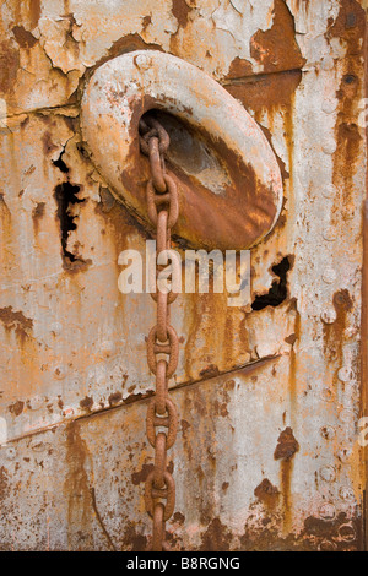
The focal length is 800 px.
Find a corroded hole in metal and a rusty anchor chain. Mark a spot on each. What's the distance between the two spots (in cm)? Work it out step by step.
Corroded hole in metal: at (64, 207), depth ≈ 360.6 cm
Rusty anchor chain: at (162, 333), depth ≈ 311.8 cm
Difference in the image plane ≈ 70.4 cm
Depth difference = 360.6 - 311.8 = 48.8 cm
Total distance = sqrt(difference in the image plane^2 + depth difference^2) = sqrt(70.4^2 + 48.8^2) = 85.7 cm
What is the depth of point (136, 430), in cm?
379.4
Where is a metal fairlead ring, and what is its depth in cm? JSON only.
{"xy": [206, 126], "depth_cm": 357.1}
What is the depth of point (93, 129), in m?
3.48
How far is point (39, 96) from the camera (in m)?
3.50
